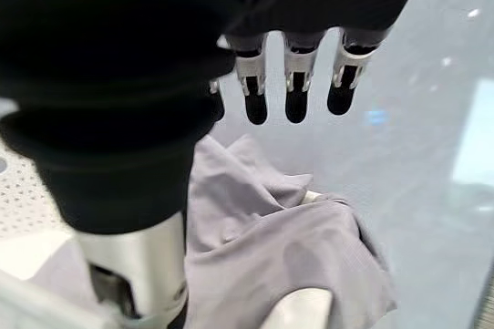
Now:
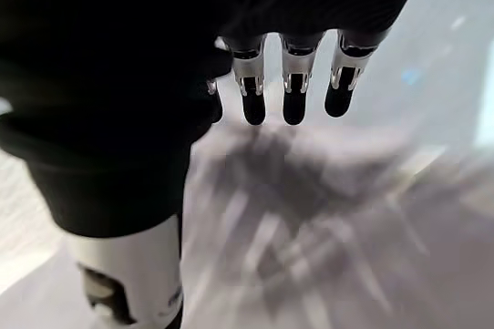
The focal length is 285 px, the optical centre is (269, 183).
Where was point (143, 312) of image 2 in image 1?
on the gripper
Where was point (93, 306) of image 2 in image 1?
on the gripper
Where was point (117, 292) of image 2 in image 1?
on the gripper
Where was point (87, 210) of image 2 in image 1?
on the gripper
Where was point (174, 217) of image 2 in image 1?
on the gripper
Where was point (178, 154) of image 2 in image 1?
on the gripper
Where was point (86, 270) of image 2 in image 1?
on the gripper
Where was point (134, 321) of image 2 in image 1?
on the gripper
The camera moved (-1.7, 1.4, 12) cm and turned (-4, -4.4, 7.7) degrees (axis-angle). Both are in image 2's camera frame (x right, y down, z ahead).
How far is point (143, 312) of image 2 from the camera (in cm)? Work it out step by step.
Match in image 1: it moves with the camera, so can't triangulate
Depth ≈ 7.1 cm
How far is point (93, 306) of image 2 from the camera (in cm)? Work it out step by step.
Match in image 1: it moves with the camera, so can't triangulate
Depth ≈ 7.0 cm
